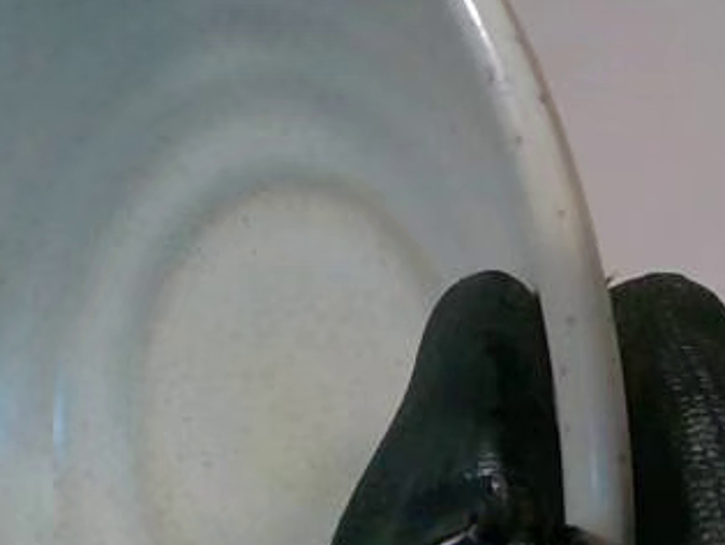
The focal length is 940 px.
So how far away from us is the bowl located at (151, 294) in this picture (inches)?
Somewhere near 5.8 in.
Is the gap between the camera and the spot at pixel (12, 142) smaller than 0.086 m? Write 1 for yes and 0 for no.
0
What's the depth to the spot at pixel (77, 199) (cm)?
Maybe 15.2 cm.
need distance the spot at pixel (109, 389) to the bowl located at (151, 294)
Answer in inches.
About 0.6 in, straight-line.
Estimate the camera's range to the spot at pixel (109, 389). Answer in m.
The spot at pixel (109, 389) sits about 0.150 m away.
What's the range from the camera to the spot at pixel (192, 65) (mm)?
It's about 131 mm away.
